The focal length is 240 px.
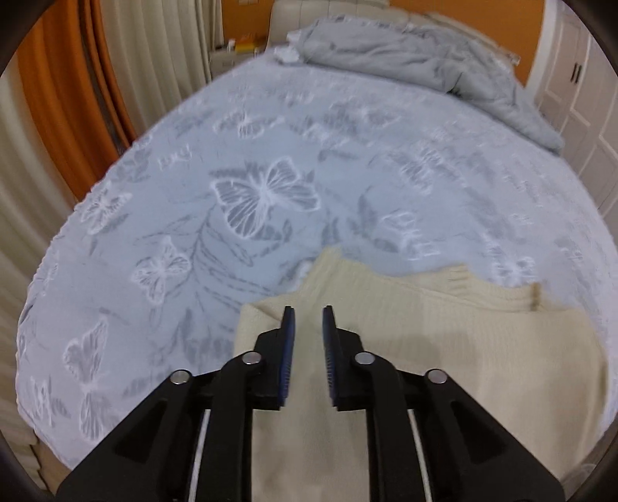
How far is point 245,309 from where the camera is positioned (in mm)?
186

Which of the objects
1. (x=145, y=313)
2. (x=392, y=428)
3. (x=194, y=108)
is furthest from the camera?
(x=194, y=108)

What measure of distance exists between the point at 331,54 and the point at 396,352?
3.177ft

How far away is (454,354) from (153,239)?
13.33 inches

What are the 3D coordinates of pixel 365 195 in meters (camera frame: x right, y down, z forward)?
(0.072, -0.070, 0.290)

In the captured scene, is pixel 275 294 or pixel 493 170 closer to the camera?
pixel 275 294

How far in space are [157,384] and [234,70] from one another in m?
1.00

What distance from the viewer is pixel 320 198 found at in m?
0.28

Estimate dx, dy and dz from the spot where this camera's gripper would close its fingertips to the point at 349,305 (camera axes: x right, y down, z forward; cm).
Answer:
(3.5, 1.1, 6.6)

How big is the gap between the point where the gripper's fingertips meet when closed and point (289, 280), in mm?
90

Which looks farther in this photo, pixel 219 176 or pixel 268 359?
pixel 219 176

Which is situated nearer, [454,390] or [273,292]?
[454,390]

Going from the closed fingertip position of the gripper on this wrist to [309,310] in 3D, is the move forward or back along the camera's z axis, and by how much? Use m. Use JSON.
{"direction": "forward", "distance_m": 0.057}

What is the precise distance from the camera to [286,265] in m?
0.23

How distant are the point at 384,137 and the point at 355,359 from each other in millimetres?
423

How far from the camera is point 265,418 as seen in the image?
138 millimetres

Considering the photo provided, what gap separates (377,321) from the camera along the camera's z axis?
0.621 ft

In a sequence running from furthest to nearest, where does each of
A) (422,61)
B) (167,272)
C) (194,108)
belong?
(422,61), (194,108), (167,272)

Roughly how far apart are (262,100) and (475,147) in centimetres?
52.2

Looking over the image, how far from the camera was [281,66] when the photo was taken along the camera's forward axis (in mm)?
710

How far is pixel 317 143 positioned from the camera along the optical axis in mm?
357

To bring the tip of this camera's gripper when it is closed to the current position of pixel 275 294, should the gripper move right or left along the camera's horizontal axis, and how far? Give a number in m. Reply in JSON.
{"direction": "left", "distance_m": 0.029}

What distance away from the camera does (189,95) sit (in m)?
1.23

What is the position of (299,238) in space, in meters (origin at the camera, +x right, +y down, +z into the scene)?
(-0.009, -0.013, 0.247)

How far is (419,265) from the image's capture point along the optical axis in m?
0.23

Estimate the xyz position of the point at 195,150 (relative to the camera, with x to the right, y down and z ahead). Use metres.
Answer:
(-0.188, -0.168, 0.341)

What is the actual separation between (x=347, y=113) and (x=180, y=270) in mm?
443
